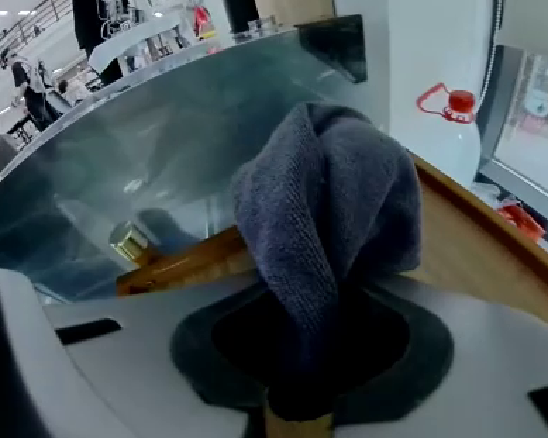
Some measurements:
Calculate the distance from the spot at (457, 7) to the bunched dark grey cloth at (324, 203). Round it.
12 inches

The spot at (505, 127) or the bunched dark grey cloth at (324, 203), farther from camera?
the spot at (505, 127)

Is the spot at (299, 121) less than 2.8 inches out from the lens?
nope

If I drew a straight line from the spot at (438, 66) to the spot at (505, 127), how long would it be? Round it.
14 inches

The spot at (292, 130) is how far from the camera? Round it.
4 inches

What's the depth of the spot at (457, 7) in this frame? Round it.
4 inches

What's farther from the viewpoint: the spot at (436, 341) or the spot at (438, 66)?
the spot at (438, 66)

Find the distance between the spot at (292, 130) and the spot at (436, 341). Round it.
4 inches

